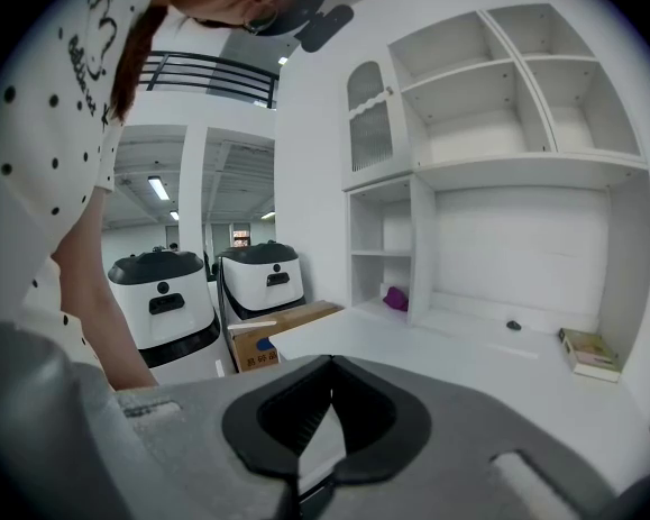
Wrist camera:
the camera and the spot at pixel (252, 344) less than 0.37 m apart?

no

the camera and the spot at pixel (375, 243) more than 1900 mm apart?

no

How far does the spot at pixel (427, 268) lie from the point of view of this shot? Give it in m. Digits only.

0.549

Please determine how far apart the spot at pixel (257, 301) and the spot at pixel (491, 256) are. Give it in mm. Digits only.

1173

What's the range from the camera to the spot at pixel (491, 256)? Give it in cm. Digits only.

46.0

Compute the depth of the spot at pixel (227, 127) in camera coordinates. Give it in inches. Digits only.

58.2

